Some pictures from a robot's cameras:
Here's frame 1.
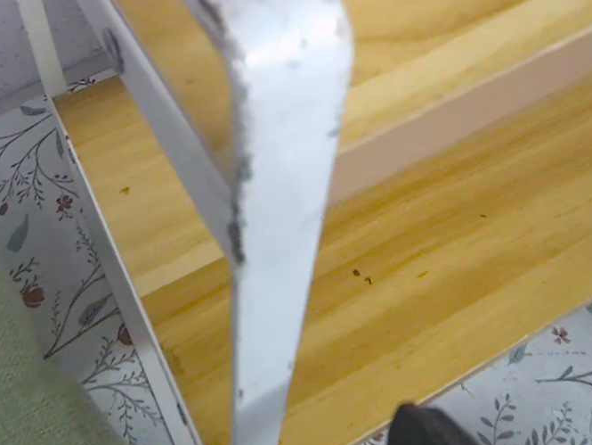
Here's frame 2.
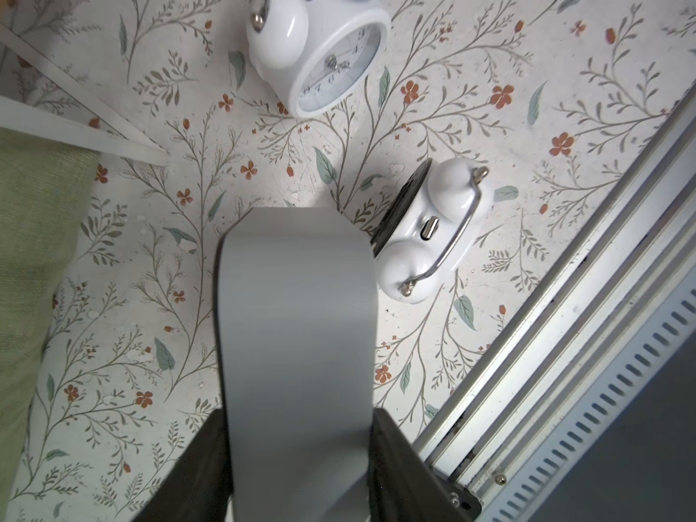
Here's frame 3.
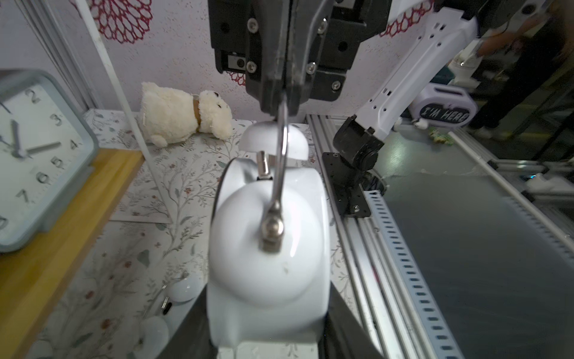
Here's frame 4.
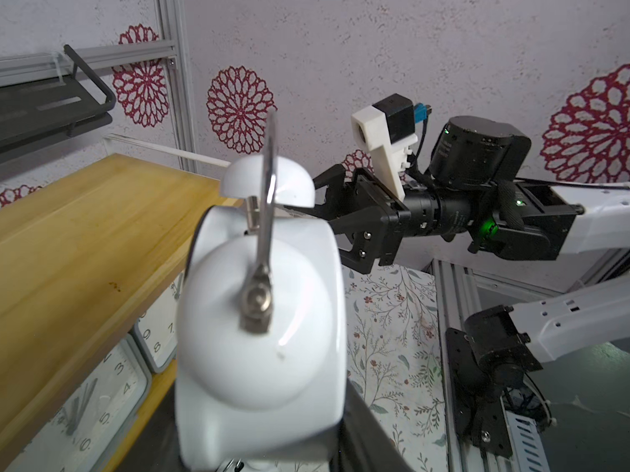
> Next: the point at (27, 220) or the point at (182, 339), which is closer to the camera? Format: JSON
{"answer": "point at (182, 339)"}
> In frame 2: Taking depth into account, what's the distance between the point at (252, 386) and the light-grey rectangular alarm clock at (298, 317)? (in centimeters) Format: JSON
{"answer_cm": 2.0}
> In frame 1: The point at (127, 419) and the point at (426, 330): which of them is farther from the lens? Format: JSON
{"answer": "point at (127, 419)"}
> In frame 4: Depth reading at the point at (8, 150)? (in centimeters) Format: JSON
{"answer_cm": 29.3}
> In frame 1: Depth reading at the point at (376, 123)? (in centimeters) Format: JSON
{"answer_cm": 7.8}
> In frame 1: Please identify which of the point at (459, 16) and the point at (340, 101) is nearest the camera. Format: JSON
{"answer": "point at (340, 101)"}
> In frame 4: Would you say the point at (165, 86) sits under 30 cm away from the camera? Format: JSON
{"answer": false}
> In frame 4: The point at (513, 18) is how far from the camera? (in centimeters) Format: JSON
{"answer_cm": 53.1}
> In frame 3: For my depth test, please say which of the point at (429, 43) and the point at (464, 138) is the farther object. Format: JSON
{"answer": "point at (464, 138)"}
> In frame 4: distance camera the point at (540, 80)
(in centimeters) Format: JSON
{"answer_cm": 56.6}
